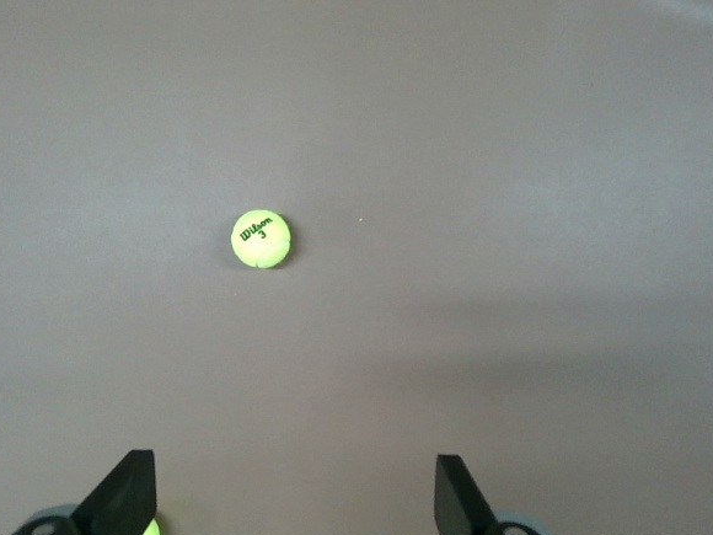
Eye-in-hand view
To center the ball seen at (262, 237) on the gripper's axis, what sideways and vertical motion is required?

left 2.4 in, up 3.9 in

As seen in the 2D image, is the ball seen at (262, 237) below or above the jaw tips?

above

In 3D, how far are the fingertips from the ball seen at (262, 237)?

15.8 in

